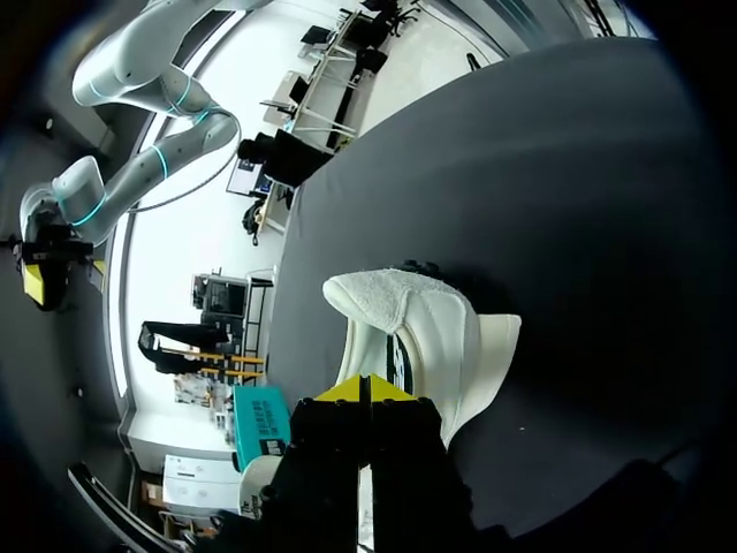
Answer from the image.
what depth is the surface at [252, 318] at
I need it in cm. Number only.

290.0

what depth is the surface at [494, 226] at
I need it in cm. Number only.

16.8

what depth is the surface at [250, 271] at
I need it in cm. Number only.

275.7

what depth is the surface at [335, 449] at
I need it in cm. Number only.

6.3

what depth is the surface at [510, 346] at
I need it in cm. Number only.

12.9

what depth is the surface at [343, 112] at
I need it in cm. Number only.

299.1

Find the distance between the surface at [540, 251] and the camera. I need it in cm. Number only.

13.2

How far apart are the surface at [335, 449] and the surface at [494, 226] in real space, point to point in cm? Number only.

17.9

